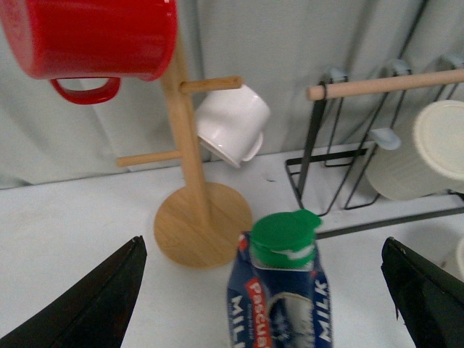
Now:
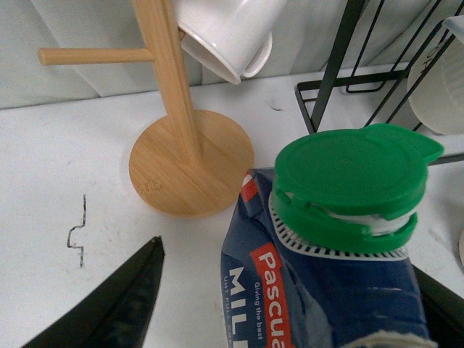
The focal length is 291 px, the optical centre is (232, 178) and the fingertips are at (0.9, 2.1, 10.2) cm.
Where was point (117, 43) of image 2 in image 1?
[152, 139]
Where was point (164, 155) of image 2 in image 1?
[181, 219]
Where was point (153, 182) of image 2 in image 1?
[172, 240]
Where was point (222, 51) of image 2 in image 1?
[226, 149]
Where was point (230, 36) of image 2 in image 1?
[232, 140]
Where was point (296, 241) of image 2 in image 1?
[261, 264]
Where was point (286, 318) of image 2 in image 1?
[266, 321]
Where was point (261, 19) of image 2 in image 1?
[253, 127]
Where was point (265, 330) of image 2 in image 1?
[254, 332]
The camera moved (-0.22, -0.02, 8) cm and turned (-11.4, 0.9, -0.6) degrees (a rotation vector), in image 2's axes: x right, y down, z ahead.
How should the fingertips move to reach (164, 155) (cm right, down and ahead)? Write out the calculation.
In image 1: (181, 219)
Lens distortion: small
Corrected for the turn = (181, 219) rotated by (11.4, -0.9, 0.6) degrees = (177, 160)
Parallax in x = 177 - 164 = 13 px
Pixels from centre = 177 - 232 = -55 px
Depth = (focal length * move right - pixels from centre * move ahead) / parallax = (291 * (-0.22) - (-55) * 8) / 13 = (-64.02 - (-440)) / 13 = 375.98 / 13 = 28.9 cm
Right of the camera = (x - centre x) * depth / focal length = (164 - 232) * 28.9 / 291 = -6.8 cm
Down from the camera = (y - centre y) * depth / focal length = (155 - 178) * 28.9 / 291 = -2.3 cm
From the fingertips = (right, down, depth) - fingertips = (-6.8, -2.3, 28.9) - (0.9, 2.1, 10.2) = (-7.7, -4.4, 18.7) cm
Between the fingers? no
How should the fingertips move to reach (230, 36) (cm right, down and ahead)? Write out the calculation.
In image 1: (232, 140)
Lens distortion: small
Corrected for the turn = (232, 140) rotated by (11.4, -0.9, 0.6) degrees = (228, 79)
Parallax in y = 79 - 36 = 43 px
Pixels from centre = 79 - 178 = -99 px
Depth = (focal length * move down - pixels from centre * move ahead) / parallax = (291 * (-0.02) - (-99) * 8) / 43 = (-5.82 - (-792)) / 43 = 786.18 / 43 = 18.3 cm
Right of the camera = (x - centre x) * depth / focal length = (230 - 232) * 18.3 / 291 = -0.1 cm
Down from the camera = (y - centre y) * depth / focal length = (36 - 178) * 18.3 / 291 = -8.9 cm
From the fingertips = (right, down, depth) - fingertips = (-0.1, -8.9, 18.3) - (0.9, 2.1, 10.2) = (-1.0, -11.0, 8.1) cm
Between the fingers? no
